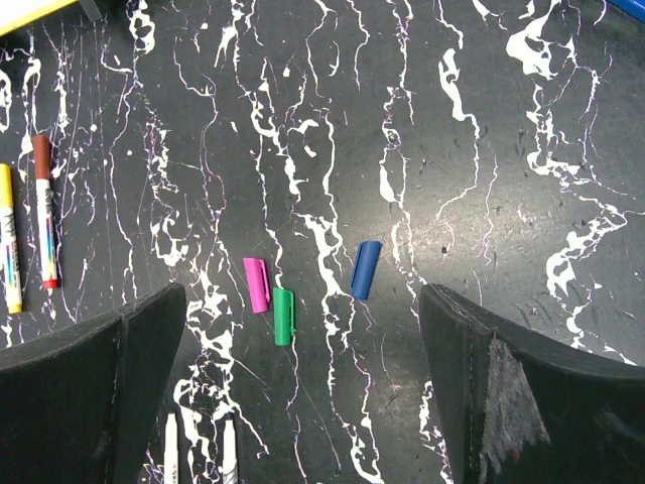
Q: Measure the sideways offset of the green cap at (283, 297) from the jaws.
A: left 0.8 in
Q: Measure the sideways offset of the red-brown cap at (41, 141) from the jaws.
A: left 9.8 in
Q: Measure the sideways offset of the blue cap at (368, 252) from the jaws.
A: right 1.6 in
Q: Measure the sideways offset of the pink cap at (254, 266) from the jaws.
A: left 1.6 in
Q: Measure the sideways offset of the yellow cap at (5, 171) from the jaws.
A: left 11.4 in
